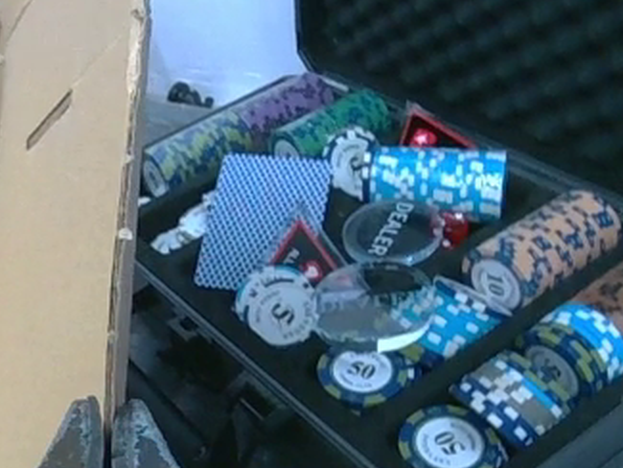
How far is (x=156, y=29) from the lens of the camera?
0.692 metres

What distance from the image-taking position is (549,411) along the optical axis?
36.2cm

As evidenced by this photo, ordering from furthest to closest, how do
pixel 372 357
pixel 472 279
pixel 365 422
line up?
pixel 472 279 > pixel 372 357 > pixel 365 422

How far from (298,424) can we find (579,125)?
9.05 inches

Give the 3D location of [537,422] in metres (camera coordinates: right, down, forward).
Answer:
(0.089, 0.078, 0.359)

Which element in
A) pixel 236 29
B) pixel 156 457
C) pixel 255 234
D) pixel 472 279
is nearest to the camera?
pixel 156 457

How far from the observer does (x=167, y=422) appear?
0.410 meters

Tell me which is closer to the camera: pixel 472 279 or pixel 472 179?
pixel 472 279

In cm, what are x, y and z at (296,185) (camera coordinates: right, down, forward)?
(-1.1, -2.7, 47.8)

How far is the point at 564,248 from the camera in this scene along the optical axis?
43.3cm

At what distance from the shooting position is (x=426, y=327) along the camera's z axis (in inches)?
15.80

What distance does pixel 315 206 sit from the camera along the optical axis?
1.543 ft

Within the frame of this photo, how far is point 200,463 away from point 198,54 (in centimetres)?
39.4

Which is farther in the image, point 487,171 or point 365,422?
point 487,171

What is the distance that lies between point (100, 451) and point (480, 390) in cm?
27.4

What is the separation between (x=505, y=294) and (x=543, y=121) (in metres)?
0.127

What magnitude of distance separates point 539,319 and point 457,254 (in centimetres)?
5.7

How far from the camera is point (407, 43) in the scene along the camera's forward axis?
1.787 ft

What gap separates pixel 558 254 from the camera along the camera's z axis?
0.430m

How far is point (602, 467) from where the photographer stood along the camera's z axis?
386 mm

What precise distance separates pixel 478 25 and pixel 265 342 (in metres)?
0.222

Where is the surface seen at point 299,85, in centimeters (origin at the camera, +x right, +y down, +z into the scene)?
(-1.1, -9.8, 57.7)

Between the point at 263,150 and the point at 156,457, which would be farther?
the point at 263,150
